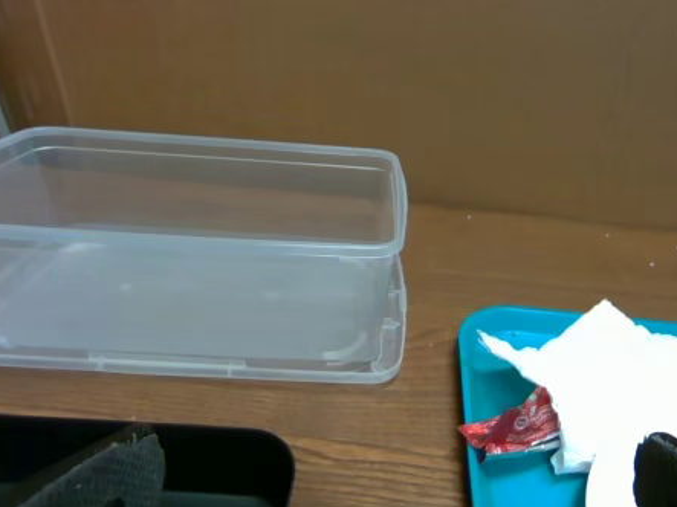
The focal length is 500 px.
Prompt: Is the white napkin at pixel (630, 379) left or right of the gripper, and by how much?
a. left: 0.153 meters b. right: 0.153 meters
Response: b.

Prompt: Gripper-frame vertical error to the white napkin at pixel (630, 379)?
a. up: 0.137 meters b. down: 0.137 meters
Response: b.

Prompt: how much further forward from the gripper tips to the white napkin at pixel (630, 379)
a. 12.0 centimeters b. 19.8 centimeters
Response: b.

